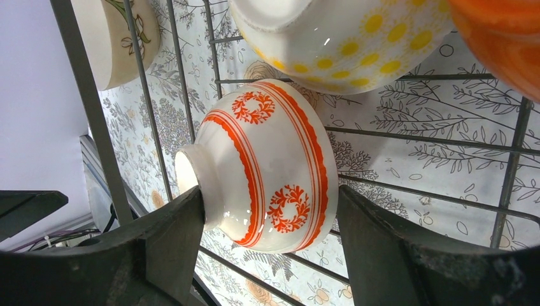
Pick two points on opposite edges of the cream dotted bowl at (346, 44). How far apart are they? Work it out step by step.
Real size ≈ 8.1 cm
Opposite edges: (251, 47), (435, 47)
Size in pixels = 435 - 251 = 184 px
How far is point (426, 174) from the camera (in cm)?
16.4
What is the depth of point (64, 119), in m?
0.561
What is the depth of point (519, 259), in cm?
4.2
